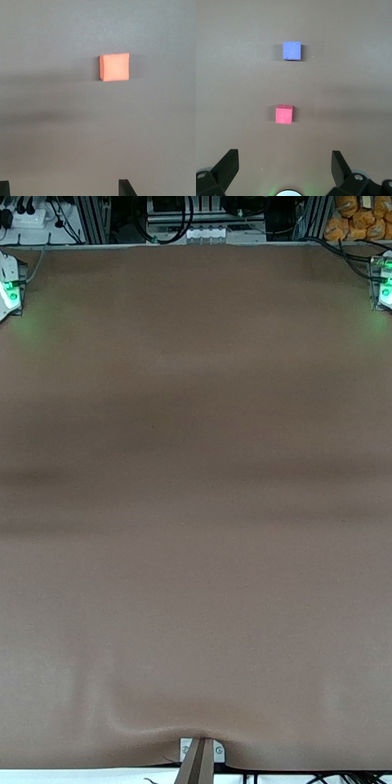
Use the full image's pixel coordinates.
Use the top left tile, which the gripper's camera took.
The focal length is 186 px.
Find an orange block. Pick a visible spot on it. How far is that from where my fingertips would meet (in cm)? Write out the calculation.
Where the fingertips would meet: at (64, 183), depth: about 16.4 cm
Orange block: at (115, 67), depth: about 44.2 cm
Forward = object depth - fingertip depth = 44.2 - 16.4 = 27.8 cm
Right of the fingertips: about 10.3 cm
Down from the fingertips: about -17.5 cm
Straight-line distance = sqrt(forward^2 + right^2 + down^2) = sqrt(27.8^2 + 10.3^2 + (-17.5)^2) = 34.4 cm
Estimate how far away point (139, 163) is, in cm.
58.7
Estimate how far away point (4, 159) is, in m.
0.580
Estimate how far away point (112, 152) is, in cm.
57.4
